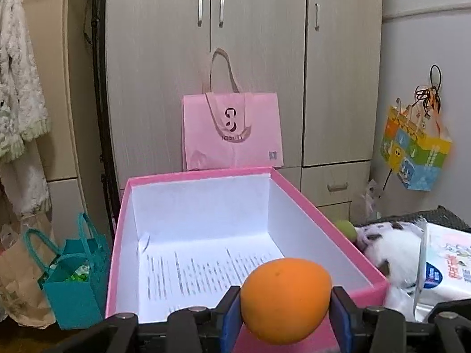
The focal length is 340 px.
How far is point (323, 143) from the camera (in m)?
1.307
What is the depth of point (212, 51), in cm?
99.6
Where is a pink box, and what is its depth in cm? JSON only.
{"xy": [193, 233], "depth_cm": 47.8}
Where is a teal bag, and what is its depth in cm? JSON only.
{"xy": [76, 300], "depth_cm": 83.1}
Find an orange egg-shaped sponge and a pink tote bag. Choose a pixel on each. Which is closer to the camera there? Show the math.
Orange egg-shaped sponge: pixel (284, 296), depth ~ 12.7 cm
Pink tote bag: pixel (228, 130), depth ~ 102.3 cm
Comparison: 12.7 < 102.3
Closer to the camera: orange egg-shaped sponge
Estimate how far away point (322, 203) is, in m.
1.432
